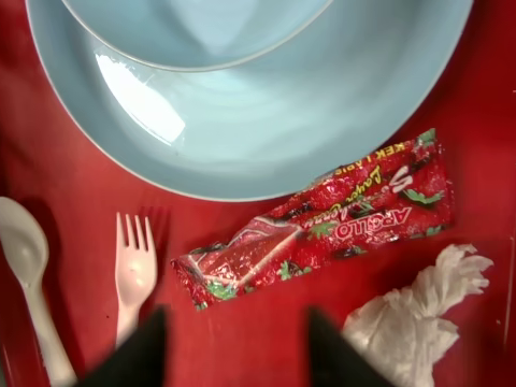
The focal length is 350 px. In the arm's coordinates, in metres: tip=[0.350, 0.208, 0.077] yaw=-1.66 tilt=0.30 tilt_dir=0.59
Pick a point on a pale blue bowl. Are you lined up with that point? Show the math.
Pale blue bowl: at (229, 134)
Going straight down, the gripper lands at: (267, 233)
Offset right in the image ~ -0.021 m
Offset up in the image ~ 0.046 m
Image right, in the arm's axes = (cos(yaw), sin(yaw)) = (cos(-1.66), sin(-1.66)) = (-0.089, -0.996)
Image up, in the arm's axes = (-sin(yaw), cos(yaw)) = (0.996, -0.089)
Move = offset right * image right + offset up * image up = -0.021 * (-0.089, -0.996) + 0.046 * (0.996, -0.089) = (0.048, 0.017) m
New position = tip + move = (0.350, 0.208) + (0.048, 0.017) = (0.398, 0.225) m
Distance to move = sqrt(0.048**2 + 0.017**2) = 0.051 m
Lined up (within 0.02 m)? 0.051 >= 0.02, so no
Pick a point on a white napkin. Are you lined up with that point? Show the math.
White napkin: at (396, 332)
Going straight down, the gripper lands at: (267, 233)
Offset right in the image ~ 0.060 m
Offset up in the image ~ -0.038 m
Image right, in the arm's axes = (cos(yaw), sin(yaw)) = (cos(-1.66), sin(-1.66)) = (-0.089, -0.996)
Image up, in the arm's axes = (-sin(yaw), cos(yaw)) = (0.996, -0.089)
Move = offset right * image right + offset up * image up = 0.060 * (-0.089, -0.996) + (-0.038) * (0.996, -0.089) = (-0.043, -0.056) m
New position = tip + move = (0.350, 0.208) + (-0.043, -0.056) = (0.307, 0.152) m
Distance to move = sqrt((-0.043)**2 + (-0.056)**2) = 0.071 m
Lined up (within 0.02 m)? 0.071 >= 0.02, so no
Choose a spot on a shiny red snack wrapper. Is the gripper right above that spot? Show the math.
Shiny red snack wrapper: at (376, 203)
Going straight down, the gripper lands at: (267, 233)
Offset right in the image ~ 0.049 m
Offset up in the image ~ 0.017 m
Image right, in the arm's axes = (cos(yaw), sin(yaw)) = (cos(-1.66), sin(-1.66)) = (-0.089, -0.996)
Image up, in the arm's axes = (-sin(yaw), cos(yaw)) = (0.996, -0.089)
Move = offset right * image right + offset up * image up = 0.049 * (-0.089, -0.996) + 0.017 * (0.996, -0.089) = (0.013, -0.050) m
New position = tip + move = (0.350, 0.208) + (0.013, -0.050) = (0.363, 0.158) m
Distance to move = sqrt(0.013**2 + (-0.050)**2) = 0.052 m
Lined up (within 0.02 m)? 0.052 >= 0.02, so no
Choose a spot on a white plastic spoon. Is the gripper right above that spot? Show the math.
White plastic spoon: at (20, 232)
Going straight down, the gripper lands at: (267, 233)
Offset right in the image ~ -0.144 m
Offset up in the image ~ -0.011 m
Image right, in the arm's axes = (cos(yaw), sin(yaw)) = (cos(-1.66), sin(-1.66)) = (-0.089, -0.996)
Image up, in the arm's axes = (-sin(yaw), cos(yaw)) = (0.996, -0.089)
Move = offset right * image right + offset up * image up = -0.144 * (-0.089, -0.996) + (-0.011) * (0.996, -0.089) = (0.002, 0.144) m
New position = tip + move = (0.350, 0.208) + (0.002, 0.144) = (0.352, 0.352) m
Distance to move = sqrt(0.002**2 + 0.144**2) = 0.144 m
Lined up (within 0.02 m)? 0.144 >= 0.02, so no
